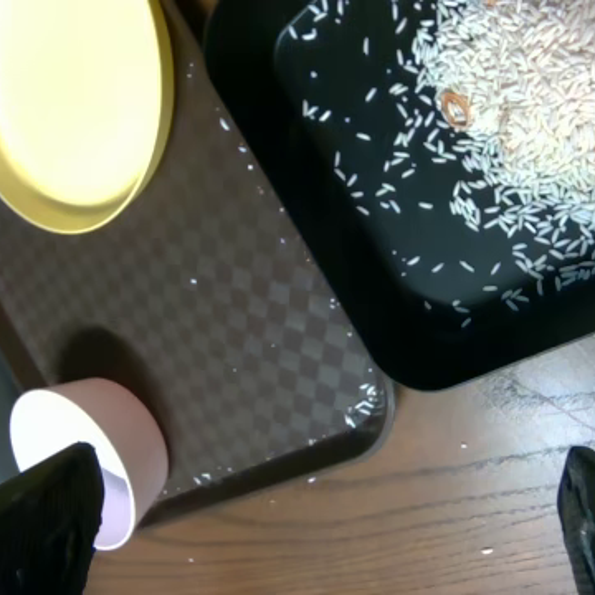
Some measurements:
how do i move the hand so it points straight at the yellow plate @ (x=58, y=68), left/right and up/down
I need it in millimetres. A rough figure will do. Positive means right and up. [-160, 62]
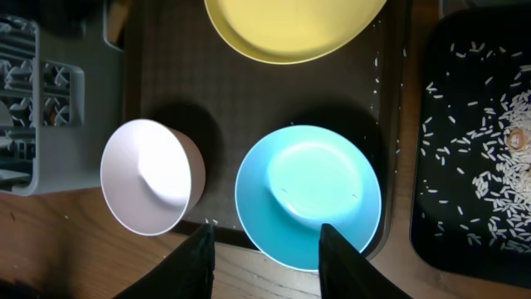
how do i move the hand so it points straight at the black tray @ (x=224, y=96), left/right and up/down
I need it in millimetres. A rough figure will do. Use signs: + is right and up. [-43, 1]
